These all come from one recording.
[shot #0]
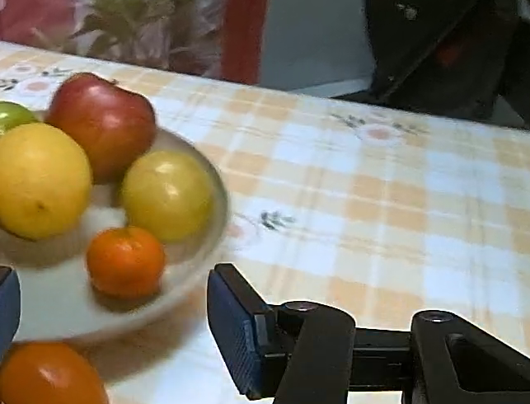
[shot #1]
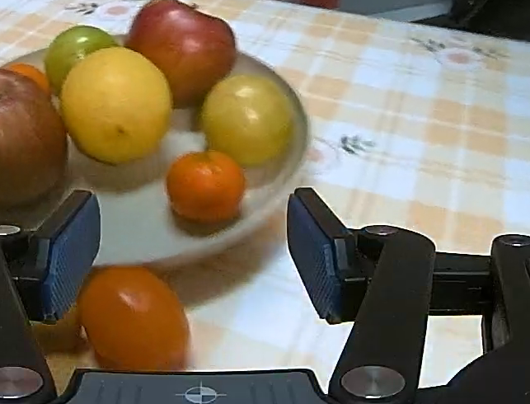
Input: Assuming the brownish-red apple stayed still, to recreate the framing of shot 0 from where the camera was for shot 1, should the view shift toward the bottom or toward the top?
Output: Toward the top
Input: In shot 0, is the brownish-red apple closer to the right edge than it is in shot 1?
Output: No
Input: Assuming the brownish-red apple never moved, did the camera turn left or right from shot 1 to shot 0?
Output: Right
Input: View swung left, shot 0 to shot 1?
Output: Yes
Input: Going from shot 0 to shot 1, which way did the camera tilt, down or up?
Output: Down
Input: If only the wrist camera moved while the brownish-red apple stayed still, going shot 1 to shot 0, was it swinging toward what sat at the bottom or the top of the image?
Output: The top
